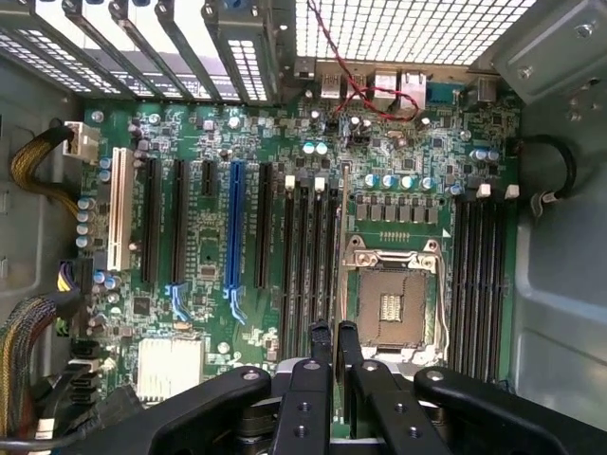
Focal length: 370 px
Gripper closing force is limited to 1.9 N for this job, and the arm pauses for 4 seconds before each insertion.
The point at column 549, row 88 or the socket seen at column 392, row 304: which one is nearer the camera? The point at column 549, row 88 is closer.
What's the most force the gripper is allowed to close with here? The gripper's closing force is limited to 1.9 N.
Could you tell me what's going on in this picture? A black robotic gripper is reaching into a metal computer case. Inside is a circuit board with long slots, a square processor socket and a pale heatsink. Bundles of cables run along the left side, and a thin red wire hangs near the top.
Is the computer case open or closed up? The case is open, with the board inside exposed.
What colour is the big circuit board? Green
how far away is the point at column 428, row 73 from the camera in this shot
Use millimeters. I'd say 247 millimeters.
